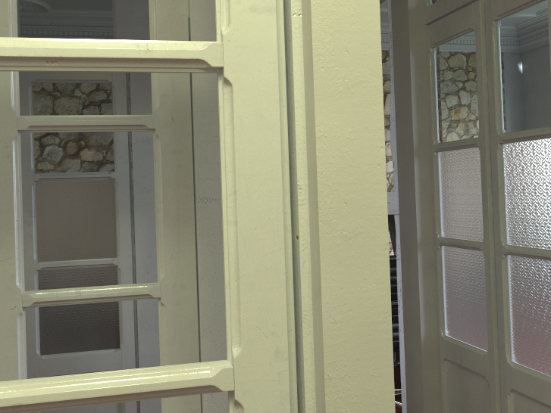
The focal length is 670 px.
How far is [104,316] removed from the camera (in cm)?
318

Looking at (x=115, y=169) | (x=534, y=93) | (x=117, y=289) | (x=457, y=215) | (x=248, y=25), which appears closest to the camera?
(x=248, y=25)

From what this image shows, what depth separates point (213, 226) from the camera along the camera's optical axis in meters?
1.75

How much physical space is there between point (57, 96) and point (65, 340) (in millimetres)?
1141

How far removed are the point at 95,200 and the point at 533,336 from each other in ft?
6.48

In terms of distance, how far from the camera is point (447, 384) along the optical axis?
10.3 feet

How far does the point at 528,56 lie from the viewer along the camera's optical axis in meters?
2.44

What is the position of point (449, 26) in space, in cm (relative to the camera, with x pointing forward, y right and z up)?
(293, 76, 79)

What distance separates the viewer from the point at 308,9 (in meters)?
0.90

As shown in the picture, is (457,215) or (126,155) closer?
(457,215)

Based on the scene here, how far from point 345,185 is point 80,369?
8.44 feet

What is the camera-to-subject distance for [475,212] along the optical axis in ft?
9.30

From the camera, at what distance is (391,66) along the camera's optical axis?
11.7 feet

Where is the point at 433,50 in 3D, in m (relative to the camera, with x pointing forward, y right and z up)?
(3.10, 0.73, 0.72)

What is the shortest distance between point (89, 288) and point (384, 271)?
1.00 metres

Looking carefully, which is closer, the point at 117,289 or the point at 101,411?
the point at 117,289

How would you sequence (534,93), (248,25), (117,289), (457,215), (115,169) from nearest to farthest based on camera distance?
(248,25) → (117,289) → (534,93) → (457,215) → (115,169)

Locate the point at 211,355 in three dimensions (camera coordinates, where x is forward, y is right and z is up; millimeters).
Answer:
(1760, -166, -388)

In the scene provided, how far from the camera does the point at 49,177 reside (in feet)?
10.1

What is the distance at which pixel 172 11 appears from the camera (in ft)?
5.67

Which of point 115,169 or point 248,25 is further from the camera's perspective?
point 115,169

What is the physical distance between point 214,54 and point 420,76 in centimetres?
240

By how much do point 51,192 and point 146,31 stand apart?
892 millimetres
